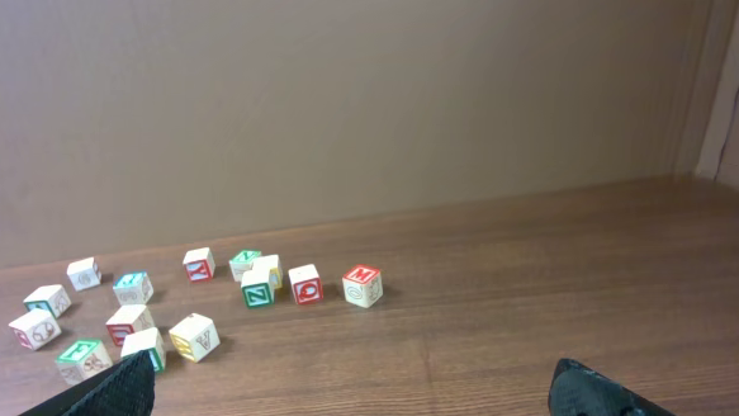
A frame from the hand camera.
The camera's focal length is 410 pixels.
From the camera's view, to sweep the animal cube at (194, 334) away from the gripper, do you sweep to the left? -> Yes.
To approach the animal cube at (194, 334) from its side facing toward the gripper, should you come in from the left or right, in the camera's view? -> Right.
